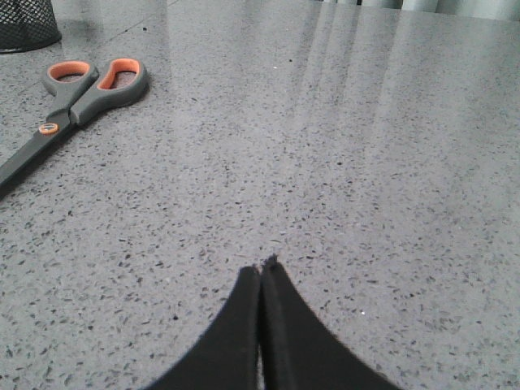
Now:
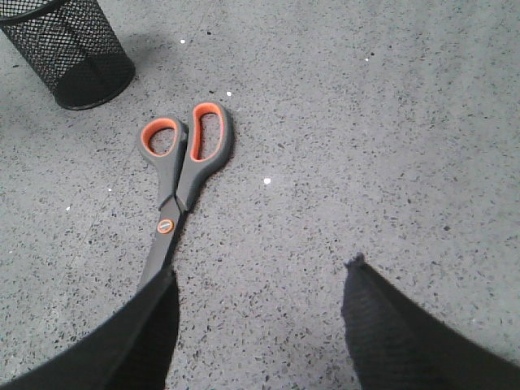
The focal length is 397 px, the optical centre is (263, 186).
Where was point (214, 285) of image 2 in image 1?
[89, 182]
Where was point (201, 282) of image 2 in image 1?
[74, 179]
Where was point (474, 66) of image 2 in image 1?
[373, 78]
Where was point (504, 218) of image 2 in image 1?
[390, 162]
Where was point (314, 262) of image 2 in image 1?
[207, 175]
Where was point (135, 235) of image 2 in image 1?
[10, 139]
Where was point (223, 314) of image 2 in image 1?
[92, 204]
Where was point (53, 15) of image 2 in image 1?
out of view
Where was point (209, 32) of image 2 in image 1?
[145, 29]
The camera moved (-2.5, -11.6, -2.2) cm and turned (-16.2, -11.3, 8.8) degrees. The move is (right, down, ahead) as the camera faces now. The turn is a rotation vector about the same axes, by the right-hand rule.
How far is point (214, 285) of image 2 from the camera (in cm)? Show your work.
Same point in image 1: (89, 182)
Lens distortion: small
Corrected for the turn = (89, 182) rotated by (16.2, 11.3, -8.8) degrees = (165, 91)
Shift in y = 91 − 285 = -194 px
Pixels from centre = 91 − 186 = -95 px
Depth = (focal length × move down − pixels from centre × move ahead) / shift = (397 × (-11.6) − (-95) × (-2.2)) / (-194) = (-4605.2 − 209) / (-194) = -4814.2 / (-194) = 24.8 cm
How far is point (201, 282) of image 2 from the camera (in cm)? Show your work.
Same point in image 1: (74, 179)
Lens distortion: small
Corrected for the turn = (74, 179) rotated by (16.2, 11.3, -8.8) degrees = (151, 91)
Shift in y = 91 − 282 = -191 px
Pixels from centre = 91 − 186 = -95 px
Depth = (focal length × move down − pixels from centre × move ahead) / shift = (397 × (-11.6) − (-95) × (-2.2)) / (-191) = (-4605.2 − 209) / (-191) = -4814.2 / (-191) = 25.2 cm
